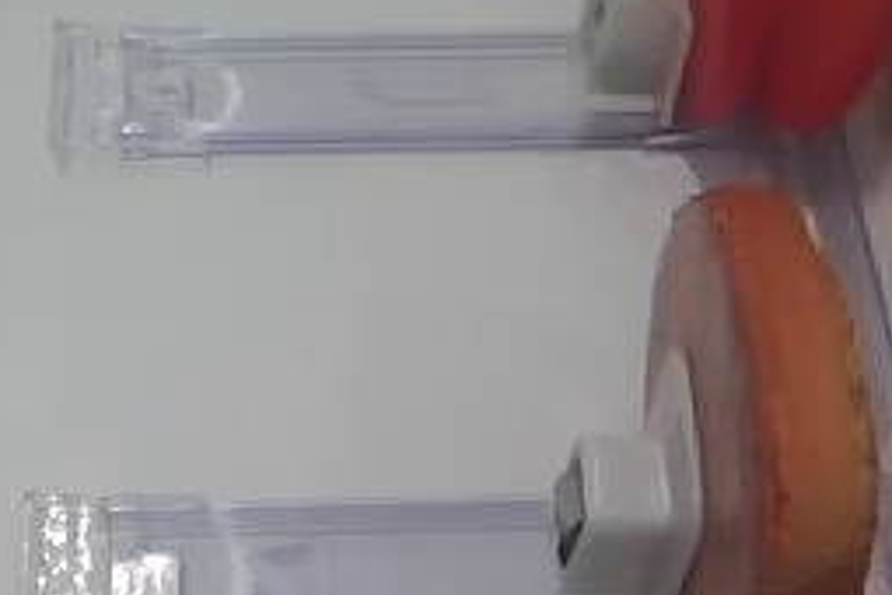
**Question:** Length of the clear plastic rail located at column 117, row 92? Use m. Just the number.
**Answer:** 0.142

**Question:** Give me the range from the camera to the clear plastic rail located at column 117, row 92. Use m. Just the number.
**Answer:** 0.411

